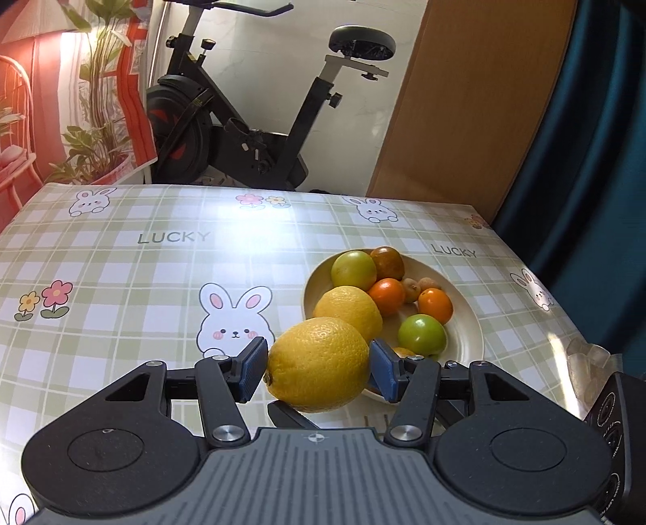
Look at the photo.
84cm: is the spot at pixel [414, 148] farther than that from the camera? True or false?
False
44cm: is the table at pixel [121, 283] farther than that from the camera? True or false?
False
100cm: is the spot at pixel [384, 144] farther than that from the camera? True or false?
False
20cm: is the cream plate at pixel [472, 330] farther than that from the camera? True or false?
True
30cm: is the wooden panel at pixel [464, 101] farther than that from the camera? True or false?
True
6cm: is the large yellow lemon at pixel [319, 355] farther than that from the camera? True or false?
True
